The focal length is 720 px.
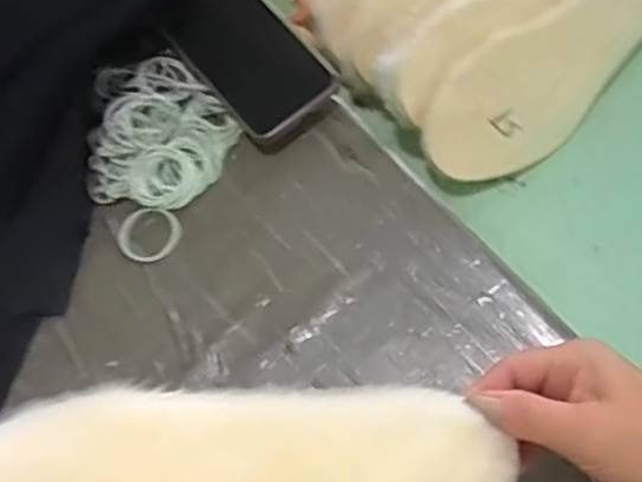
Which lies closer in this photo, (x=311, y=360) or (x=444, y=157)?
(x=311, y=360)

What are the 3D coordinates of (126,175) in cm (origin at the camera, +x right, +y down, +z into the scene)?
(-13.5, -4.5, 56.4)

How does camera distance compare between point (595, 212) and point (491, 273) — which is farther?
point (595, 212)

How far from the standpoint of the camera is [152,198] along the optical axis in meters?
0.554

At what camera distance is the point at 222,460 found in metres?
0.299

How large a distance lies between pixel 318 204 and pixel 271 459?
0.250 metres

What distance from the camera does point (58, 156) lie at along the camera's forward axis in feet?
1.850

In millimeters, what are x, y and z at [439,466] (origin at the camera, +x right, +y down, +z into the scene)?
(55, 104, 320)

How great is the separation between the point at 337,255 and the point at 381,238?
3.2 centimetres

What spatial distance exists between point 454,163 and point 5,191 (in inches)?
12.40

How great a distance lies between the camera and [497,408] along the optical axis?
0.329 meters

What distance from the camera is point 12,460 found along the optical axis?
0.277 m

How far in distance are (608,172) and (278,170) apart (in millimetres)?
252

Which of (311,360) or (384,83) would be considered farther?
(384,83)

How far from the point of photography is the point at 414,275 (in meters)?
0.485

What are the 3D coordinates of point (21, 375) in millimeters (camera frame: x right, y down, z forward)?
(-193, 91, 515)

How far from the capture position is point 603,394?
1.031 feet

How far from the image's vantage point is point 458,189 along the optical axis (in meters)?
0.561

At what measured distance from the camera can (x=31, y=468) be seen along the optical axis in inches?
10.99

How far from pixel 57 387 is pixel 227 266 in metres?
0.134

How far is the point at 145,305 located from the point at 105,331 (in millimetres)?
31
